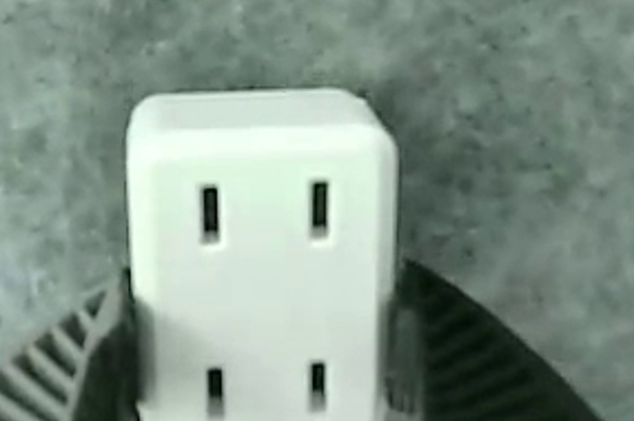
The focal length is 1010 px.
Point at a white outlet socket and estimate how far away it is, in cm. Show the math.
Position in the image: (264, 240)
Opposite edges: (140, 313), (384, 313)
Size in pixels = 384 - 140 = 244 px
True size ≈ 2.6 cm
Distance from the camera = focal length · true size / size in pixels = 1010 · 2.6 / 244 = 10.8 cm
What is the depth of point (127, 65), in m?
0.116
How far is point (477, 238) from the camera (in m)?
0.122
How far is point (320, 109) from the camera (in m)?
0.106
